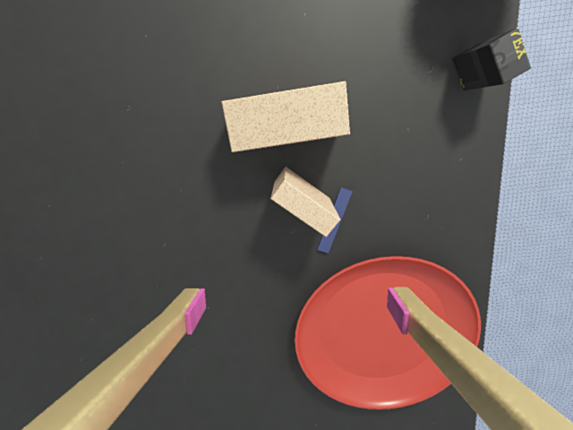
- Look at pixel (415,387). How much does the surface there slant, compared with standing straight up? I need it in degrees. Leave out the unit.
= 56
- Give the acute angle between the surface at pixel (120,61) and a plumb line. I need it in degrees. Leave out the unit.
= 90
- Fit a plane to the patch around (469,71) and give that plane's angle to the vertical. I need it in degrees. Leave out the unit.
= 0
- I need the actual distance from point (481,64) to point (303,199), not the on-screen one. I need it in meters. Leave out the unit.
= 0.20
